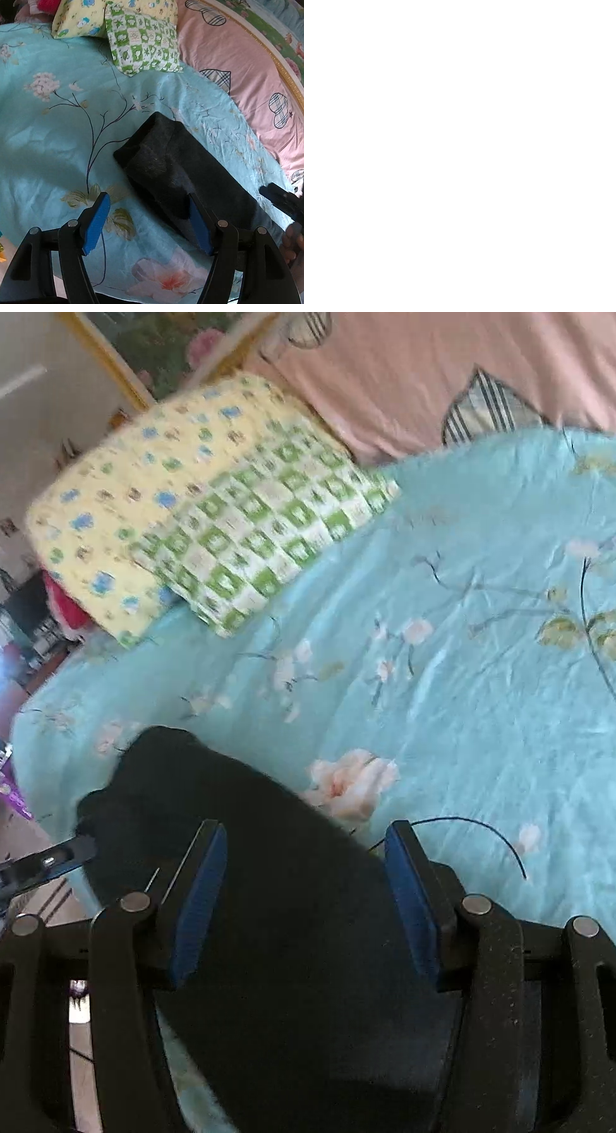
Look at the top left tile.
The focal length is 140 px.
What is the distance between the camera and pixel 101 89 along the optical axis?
222 millimetres

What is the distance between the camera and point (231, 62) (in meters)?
0.487

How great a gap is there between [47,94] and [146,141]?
159 millimetres

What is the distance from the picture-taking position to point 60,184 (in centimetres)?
11.3

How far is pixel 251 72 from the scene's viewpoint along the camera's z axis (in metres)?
0.470

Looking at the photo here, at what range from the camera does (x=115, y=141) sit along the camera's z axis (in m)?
0.175

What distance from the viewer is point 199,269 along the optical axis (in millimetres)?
119

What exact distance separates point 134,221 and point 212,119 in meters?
0.396

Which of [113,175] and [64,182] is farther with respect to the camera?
[113,175]

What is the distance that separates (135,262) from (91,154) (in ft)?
0.401

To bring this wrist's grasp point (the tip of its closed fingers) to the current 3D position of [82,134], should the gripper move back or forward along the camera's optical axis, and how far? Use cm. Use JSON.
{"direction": "forward", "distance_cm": 2.6}

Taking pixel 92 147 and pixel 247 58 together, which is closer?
pixel 92 147

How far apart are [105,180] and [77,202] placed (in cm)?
3.8

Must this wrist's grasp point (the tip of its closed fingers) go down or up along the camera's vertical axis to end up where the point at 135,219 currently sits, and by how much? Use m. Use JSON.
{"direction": "down", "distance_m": 0.027}

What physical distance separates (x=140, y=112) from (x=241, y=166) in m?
0.317

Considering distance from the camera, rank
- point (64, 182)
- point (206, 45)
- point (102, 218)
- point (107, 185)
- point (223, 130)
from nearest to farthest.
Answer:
point (102, 218)
point (64, 182)
point (107, 185)
point (223, 130)
point (206, 45)

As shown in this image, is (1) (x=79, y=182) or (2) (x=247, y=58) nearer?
(1) (x=79, y=182)

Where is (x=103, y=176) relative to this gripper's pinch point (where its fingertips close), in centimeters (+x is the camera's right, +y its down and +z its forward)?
(-4.5, -1.4, 1.2)

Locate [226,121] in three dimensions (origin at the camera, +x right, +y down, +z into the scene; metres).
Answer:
(0.282, -0.117, 0.487)

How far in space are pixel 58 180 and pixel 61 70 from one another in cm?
20.5

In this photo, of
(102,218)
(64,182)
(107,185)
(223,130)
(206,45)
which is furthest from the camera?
(206,45)

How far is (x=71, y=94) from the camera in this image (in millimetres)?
178

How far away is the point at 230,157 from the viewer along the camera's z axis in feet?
1.132

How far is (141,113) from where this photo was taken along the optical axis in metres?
0.240

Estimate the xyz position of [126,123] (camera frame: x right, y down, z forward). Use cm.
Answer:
(-3.7, -4.2, 20.5)

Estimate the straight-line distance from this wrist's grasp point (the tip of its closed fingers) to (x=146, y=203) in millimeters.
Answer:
22

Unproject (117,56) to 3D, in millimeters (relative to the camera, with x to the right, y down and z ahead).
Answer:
(-83, -242, 298)
